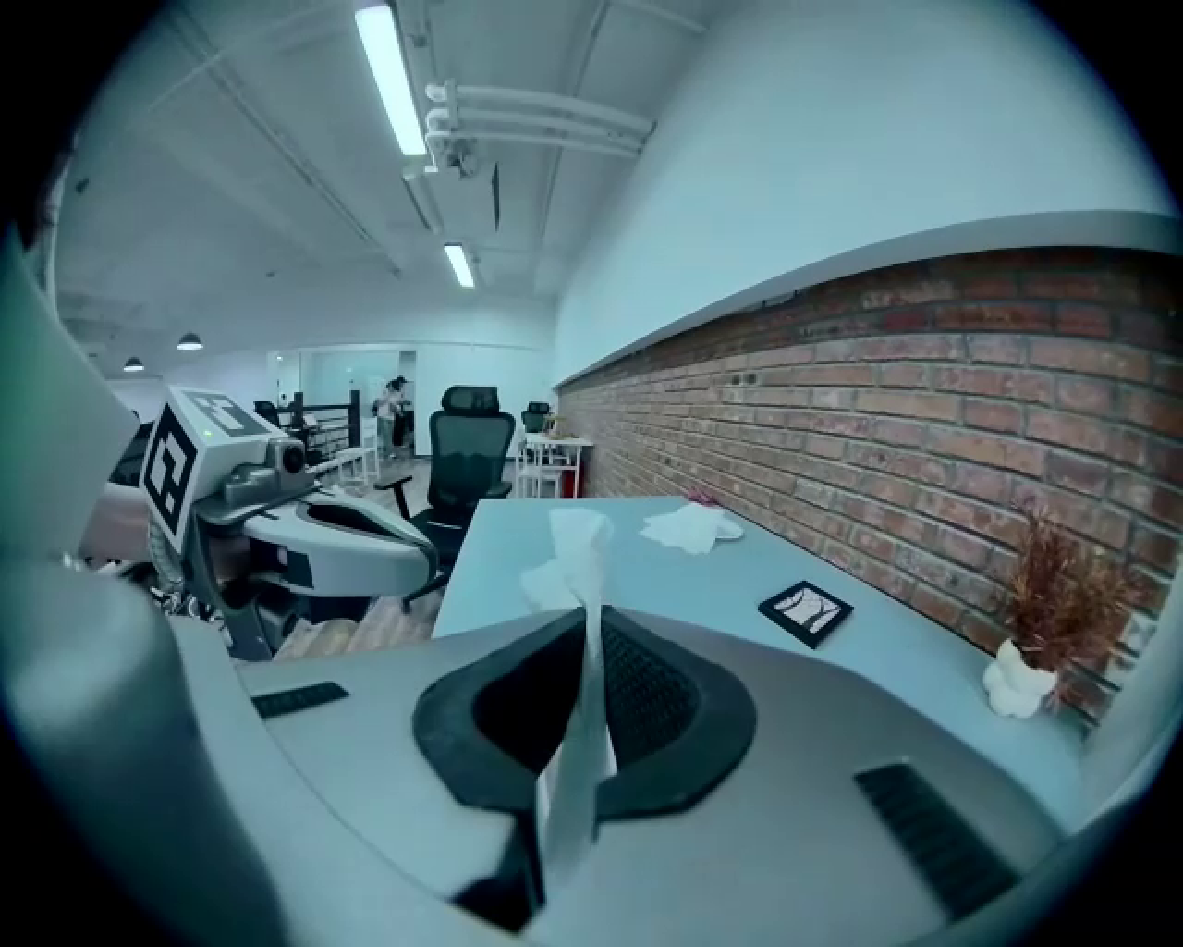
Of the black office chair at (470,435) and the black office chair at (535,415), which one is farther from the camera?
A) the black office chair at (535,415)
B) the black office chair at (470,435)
A
